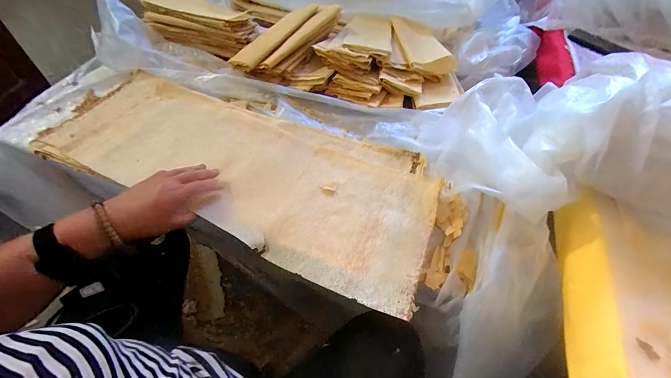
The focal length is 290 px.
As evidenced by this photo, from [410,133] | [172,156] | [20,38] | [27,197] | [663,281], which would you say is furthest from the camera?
[20,38]

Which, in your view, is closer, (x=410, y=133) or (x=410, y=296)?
(x=410, y=296)

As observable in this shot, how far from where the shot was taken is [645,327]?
336 millimetres

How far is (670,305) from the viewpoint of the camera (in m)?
0.360

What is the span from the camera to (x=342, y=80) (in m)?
0.703

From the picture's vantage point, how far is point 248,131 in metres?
0.621

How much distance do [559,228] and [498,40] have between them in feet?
2.187

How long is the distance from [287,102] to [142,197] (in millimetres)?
378

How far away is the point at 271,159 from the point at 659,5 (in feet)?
3.514

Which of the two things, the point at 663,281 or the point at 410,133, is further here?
the point at 410,133

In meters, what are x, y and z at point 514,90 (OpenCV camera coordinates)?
(0.343, -0.187, 0.558)

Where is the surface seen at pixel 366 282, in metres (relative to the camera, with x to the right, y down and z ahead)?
(0.046, 0.139, 0.435)

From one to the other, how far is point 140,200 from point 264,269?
57.3cm

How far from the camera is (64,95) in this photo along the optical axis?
637 millimetres

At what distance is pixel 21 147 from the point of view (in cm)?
55.4

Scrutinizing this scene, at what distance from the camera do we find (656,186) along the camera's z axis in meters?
0.400

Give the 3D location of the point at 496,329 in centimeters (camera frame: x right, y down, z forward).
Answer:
(21.2, 18.5, 38.6)

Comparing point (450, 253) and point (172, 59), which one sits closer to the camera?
point (450, 253)

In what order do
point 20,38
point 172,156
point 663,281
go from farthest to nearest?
point 20,38
point 172,156
point 663,281

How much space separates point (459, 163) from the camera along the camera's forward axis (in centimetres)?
50.9

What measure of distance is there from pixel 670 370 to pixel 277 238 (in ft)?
1.592

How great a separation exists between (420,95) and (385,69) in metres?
0.105

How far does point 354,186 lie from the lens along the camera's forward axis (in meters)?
0.551
